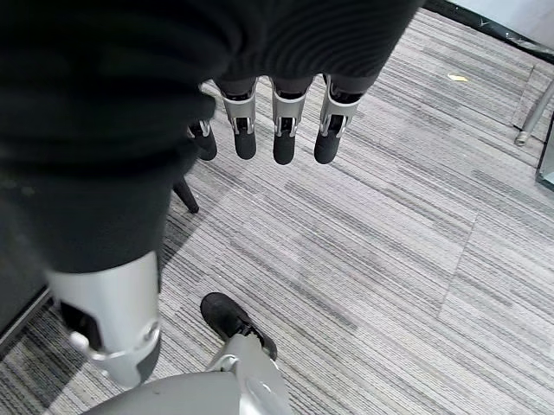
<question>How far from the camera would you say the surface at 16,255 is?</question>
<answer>About 11.7 inches from the camera.</answer>
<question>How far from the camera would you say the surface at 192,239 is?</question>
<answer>About 24.1 inches from the camera.</answer>
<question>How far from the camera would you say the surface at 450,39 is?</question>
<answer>About 33.2 inches from the camera.</answer>
